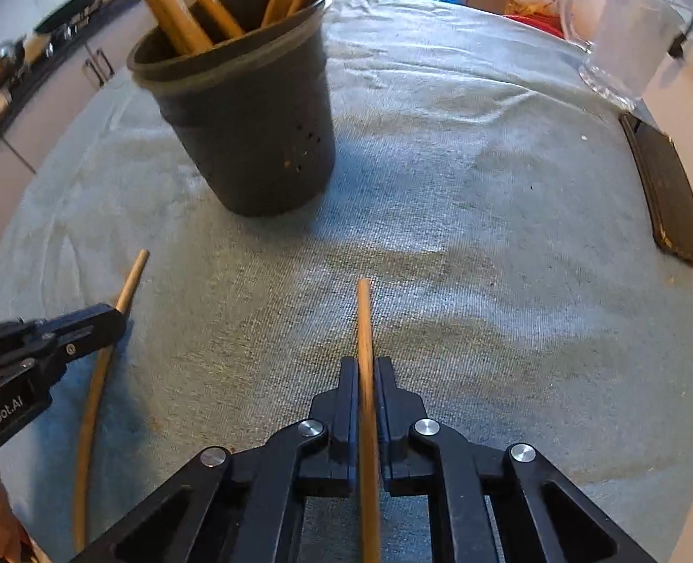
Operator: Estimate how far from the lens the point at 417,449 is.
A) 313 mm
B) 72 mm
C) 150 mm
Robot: B
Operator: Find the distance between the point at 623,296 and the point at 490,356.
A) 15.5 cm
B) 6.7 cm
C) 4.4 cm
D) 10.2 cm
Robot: D
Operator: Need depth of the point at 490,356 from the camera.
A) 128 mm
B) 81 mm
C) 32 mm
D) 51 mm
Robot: A
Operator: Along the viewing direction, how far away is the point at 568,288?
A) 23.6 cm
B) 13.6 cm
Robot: B
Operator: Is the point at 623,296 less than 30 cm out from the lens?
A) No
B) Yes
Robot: B
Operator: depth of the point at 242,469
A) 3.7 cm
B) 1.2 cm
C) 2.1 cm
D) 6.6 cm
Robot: D
